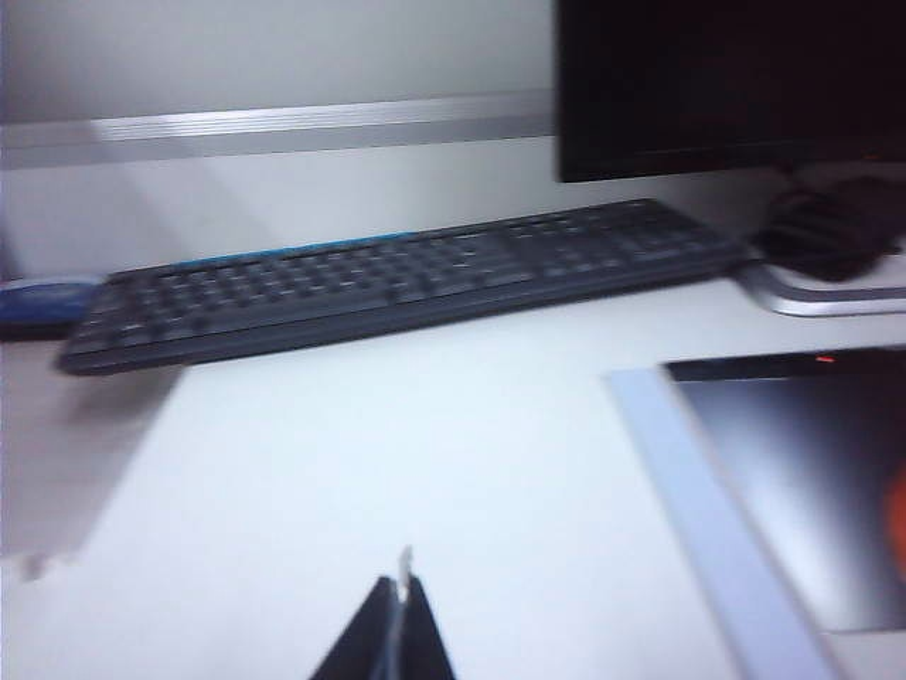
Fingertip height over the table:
108 mm
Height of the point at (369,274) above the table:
26 mm
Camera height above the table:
186 mm
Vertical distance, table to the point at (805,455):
0 mm
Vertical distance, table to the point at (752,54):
142 mm
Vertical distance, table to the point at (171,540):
0 mm
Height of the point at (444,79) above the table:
119 mm
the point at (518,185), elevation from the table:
33 mm
